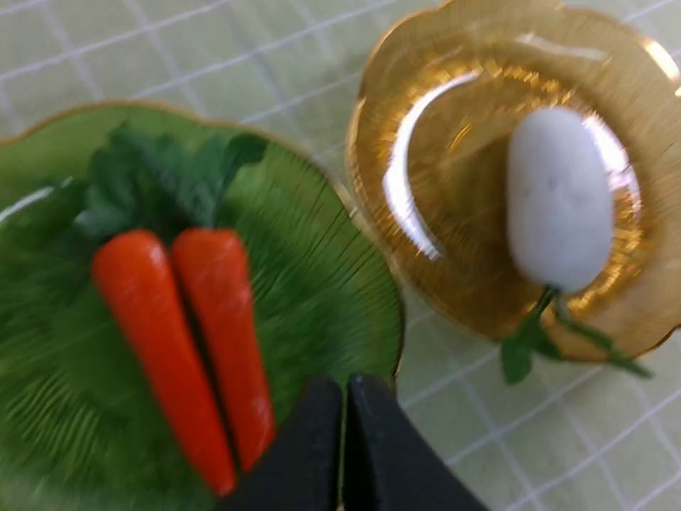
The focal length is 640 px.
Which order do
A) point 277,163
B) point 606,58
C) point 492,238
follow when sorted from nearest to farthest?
point 277,163 → point 492,238 → point 606,58

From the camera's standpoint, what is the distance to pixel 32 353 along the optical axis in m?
0.325

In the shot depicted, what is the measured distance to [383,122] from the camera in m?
0.375

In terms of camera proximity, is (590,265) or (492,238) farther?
(492,238)

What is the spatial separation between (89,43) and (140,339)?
18.7 centimetres

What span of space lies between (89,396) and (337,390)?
0.854 feet

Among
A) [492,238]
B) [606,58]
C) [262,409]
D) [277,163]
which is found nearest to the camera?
[262,409]

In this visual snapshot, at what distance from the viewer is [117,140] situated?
0.321m

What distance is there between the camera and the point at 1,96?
1.178ft

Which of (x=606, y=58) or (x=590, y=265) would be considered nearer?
(x=590, y=265)

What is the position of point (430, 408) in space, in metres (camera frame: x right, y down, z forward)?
(0.051, 0.087, 0.363)

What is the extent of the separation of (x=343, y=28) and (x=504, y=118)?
0.397 ft

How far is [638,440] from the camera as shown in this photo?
0.387 meters

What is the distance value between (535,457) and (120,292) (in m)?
0.248

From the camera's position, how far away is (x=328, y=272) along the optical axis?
0.357 metres

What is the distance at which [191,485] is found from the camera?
32.4 centimetres

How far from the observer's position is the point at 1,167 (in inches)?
12.05

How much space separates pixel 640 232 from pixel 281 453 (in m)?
0.397

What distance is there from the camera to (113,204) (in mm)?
322

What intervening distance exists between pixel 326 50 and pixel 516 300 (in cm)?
19.8

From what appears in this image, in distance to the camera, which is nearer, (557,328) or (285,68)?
(557,328)

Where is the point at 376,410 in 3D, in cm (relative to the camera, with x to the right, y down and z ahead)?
(0.6, 2.4, 9.9)

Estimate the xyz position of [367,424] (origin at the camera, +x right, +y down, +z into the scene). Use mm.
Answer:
(4, 25, 95)
